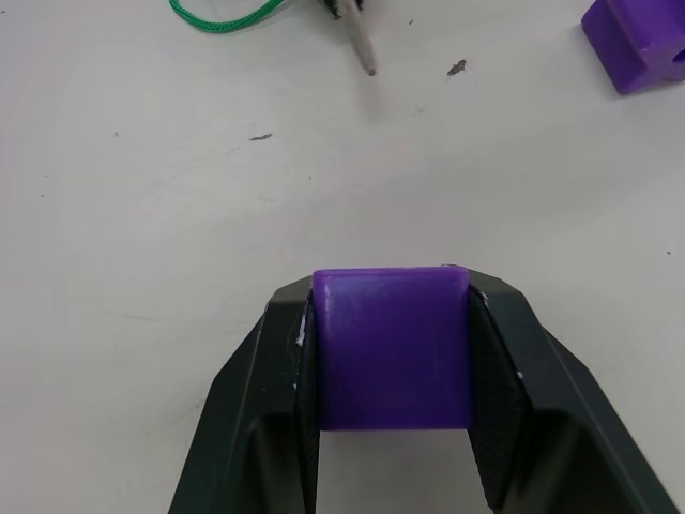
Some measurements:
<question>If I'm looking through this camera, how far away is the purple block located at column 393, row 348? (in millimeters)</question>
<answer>76mm</answer>
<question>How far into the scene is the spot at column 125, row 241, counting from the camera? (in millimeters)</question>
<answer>110mm</answer>
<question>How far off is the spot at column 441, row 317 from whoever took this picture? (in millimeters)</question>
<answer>77mm</answer>
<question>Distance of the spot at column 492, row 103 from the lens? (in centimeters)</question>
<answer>12.1cm</answer>
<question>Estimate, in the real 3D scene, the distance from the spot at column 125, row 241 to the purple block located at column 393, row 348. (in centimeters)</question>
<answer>7.7cm</answer>
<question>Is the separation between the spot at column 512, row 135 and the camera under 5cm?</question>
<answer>no</answer>
